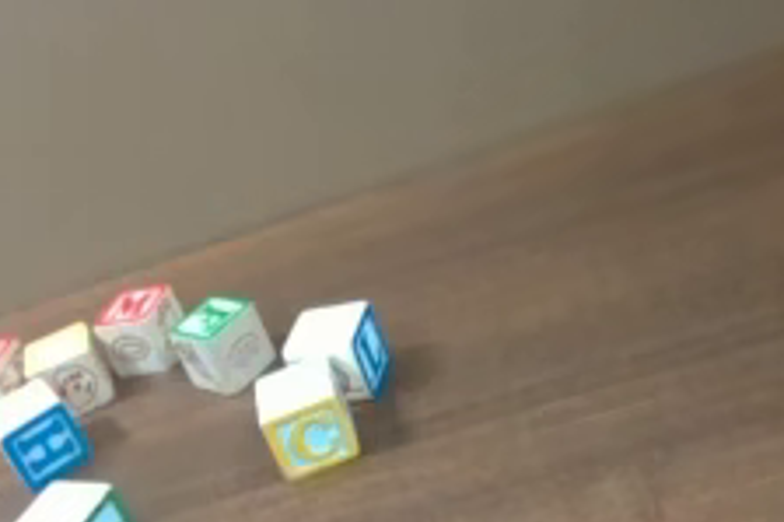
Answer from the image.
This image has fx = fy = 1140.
Seen from the camera, the pale wooden cube located at (225, 345) lies at a depth of 49 cm.
Seen from the camera, the pale bird cube located at (302, 404) lies at a depth of 42 cm.
A gripper closing on the pale bird cube located at (302, 404) needs an opening of about 3 cm.
